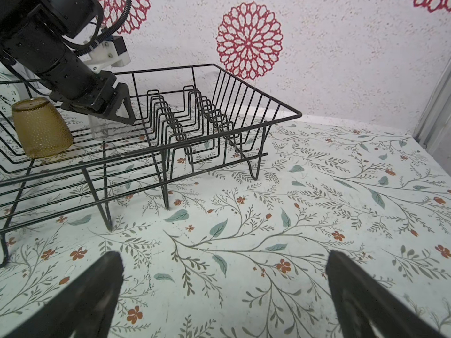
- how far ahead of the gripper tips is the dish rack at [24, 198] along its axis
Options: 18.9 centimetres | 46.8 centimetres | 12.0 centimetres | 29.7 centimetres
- 18.9 centimetres
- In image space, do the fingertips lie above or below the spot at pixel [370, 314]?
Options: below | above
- above
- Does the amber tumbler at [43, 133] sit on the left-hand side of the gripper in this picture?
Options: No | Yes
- Yes
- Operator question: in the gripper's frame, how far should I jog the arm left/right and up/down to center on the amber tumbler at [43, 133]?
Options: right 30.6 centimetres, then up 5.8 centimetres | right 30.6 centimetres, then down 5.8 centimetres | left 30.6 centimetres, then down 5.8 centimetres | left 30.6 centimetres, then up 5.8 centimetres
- left 30.6 centimetres, then down 5.8 centimetres
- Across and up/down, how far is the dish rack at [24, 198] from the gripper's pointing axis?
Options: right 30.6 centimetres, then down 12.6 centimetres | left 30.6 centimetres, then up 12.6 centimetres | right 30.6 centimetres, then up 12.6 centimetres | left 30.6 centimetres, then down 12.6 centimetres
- left 30.6 centimetres, then down 12.6 centimetres
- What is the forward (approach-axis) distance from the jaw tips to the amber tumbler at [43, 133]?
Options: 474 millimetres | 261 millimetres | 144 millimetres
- 261 millimetres
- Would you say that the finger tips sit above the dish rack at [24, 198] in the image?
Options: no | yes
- no
